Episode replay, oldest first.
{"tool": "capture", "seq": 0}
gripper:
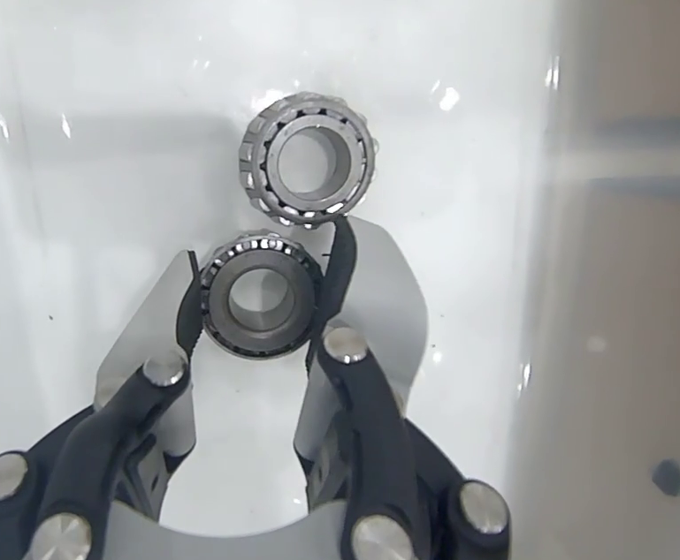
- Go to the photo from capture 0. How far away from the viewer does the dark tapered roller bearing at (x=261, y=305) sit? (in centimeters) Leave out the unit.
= 12.7
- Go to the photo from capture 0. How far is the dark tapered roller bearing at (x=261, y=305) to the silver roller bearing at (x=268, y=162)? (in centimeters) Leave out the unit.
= 4.2
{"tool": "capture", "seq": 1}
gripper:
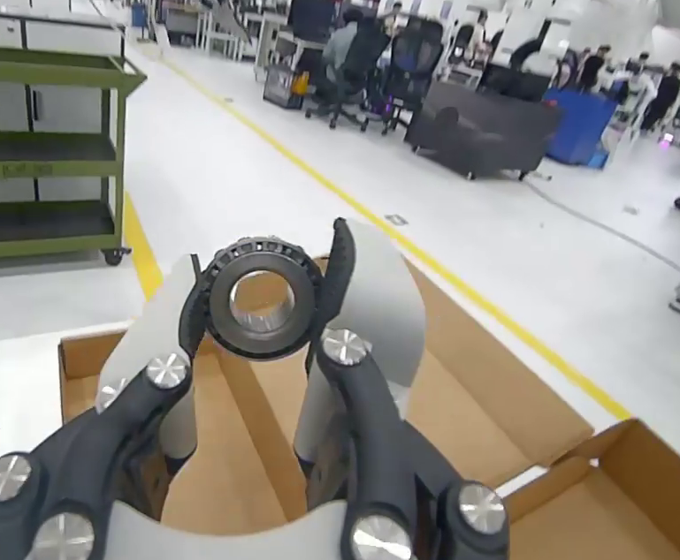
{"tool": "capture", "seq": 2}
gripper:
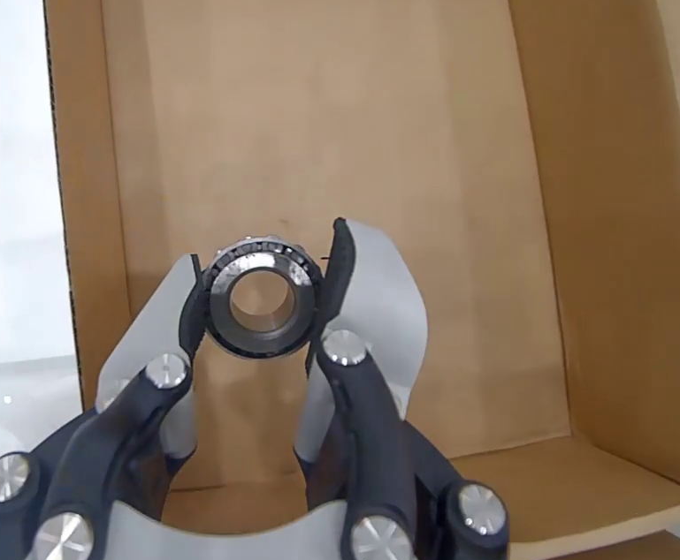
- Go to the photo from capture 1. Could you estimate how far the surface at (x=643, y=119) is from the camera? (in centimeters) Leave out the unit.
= 569.0
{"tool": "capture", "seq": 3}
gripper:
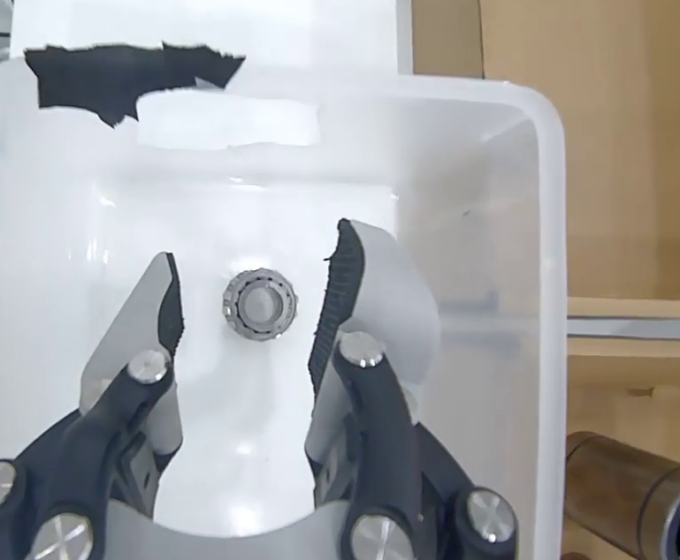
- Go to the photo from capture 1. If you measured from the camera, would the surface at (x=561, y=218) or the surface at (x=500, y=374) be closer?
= surface at (x=500, y=374)
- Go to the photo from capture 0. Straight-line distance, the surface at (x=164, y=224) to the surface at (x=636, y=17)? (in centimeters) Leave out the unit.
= 13.9
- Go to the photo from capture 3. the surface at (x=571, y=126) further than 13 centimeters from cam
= yep
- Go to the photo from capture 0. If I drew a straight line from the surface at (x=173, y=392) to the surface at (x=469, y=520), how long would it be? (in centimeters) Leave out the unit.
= 5.6
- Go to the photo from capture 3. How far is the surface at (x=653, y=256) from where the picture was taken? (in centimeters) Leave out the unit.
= 29.4
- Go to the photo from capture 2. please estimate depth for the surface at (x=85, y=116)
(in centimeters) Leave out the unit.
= 14.5
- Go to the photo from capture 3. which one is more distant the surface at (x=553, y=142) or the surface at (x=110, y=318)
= surface at (x=110, y=318)
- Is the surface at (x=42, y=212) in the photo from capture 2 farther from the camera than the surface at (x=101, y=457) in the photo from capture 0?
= yep
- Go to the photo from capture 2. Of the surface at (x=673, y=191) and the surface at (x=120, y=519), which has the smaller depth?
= surface at (x=120, y=519)
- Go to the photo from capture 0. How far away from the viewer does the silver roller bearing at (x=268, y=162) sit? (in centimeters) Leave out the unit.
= 11.1
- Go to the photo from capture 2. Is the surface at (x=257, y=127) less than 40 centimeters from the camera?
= yep
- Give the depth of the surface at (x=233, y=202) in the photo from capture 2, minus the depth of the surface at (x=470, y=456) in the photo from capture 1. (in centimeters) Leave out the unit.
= -24.9
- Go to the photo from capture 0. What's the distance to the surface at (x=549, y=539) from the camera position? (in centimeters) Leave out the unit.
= 17.1
